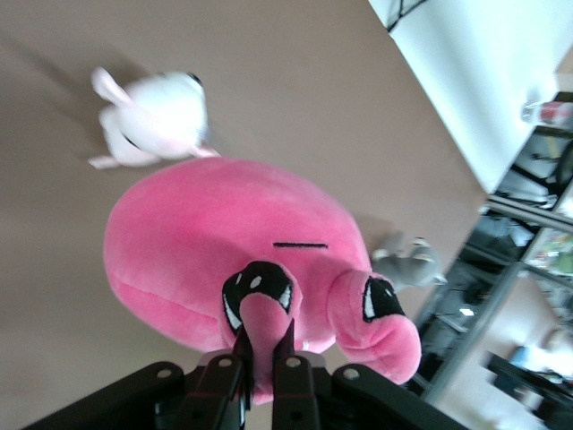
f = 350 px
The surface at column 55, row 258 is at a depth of 0.537 m.
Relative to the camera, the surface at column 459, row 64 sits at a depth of 0.893 m.
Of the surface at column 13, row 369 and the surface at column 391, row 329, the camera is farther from the surface at column 13, row 369.
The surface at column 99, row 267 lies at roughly 0.578 m from the camera.
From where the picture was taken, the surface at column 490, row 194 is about 1.208 m away.
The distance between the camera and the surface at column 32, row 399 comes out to 0.590 m.
